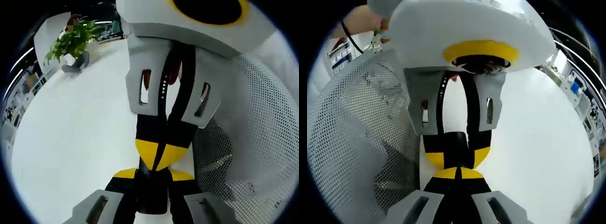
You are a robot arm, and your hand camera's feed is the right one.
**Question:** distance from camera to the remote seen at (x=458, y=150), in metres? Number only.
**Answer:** 0.127

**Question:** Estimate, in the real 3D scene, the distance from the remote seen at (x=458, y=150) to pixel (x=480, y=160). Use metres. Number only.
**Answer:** 0.033

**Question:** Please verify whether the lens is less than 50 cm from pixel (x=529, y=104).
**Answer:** Yes.

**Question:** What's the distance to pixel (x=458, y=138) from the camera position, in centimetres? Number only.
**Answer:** 13.5

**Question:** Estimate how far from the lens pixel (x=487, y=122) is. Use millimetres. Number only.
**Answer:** 97

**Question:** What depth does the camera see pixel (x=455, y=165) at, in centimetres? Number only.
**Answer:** 12.1

